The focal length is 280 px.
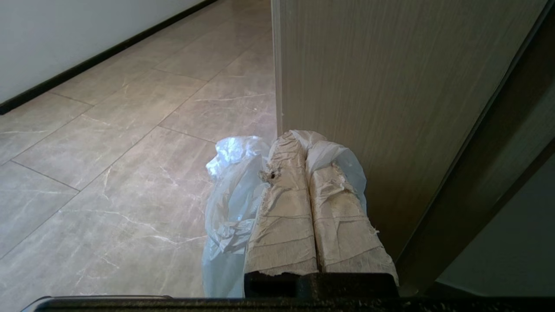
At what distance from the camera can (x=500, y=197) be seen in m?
0.28

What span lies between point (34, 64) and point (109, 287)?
4.462ft

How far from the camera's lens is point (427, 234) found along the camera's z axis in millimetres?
352

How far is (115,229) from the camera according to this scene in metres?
0.91

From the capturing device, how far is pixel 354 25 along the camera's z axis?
0.721 ft

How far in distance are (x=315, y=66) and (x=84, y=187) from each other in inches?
43.05

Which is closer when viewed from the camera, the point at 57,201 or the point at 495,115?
the point at 495,115

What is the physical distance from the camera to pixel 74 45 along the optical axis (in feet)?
5.32

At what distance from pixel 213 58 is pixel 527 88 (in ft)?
5.84

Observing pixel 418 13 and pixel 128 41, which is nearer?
pixel 418 13

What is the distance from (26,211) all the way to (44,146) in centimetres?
36.6

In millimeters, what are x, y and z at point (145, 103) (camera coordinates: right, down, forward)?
(-674, -274, 1431)

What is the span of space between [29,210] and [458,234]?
1.25 m

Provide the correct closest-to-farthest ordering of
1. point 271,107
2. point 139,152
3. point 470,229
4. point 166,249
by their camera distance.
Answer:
point 470,229 → point 166,249 → point 139,152 → point 271,107

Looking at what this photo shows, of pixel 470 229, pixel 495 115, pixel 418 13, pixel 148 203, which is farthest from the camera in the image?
pixel 148 203

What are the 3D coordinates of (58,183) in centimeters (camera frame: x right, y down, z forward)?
(-82.4, 10.0, 105.2)

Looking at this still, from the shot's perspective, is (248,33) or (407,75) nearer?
(407,75)

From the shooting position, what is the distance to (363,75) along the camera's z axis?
0.801 ft

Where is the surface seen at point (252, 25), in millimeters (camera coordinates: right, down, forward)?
(-190, -1027, 2183)

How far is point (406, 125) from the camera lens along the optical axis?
0.845 feet

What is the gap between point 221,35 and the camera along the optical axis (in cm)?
205.1

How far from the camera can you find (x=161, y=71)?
166.8 centimetres

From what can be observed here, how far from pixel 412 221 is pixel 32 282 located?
1.00 meters
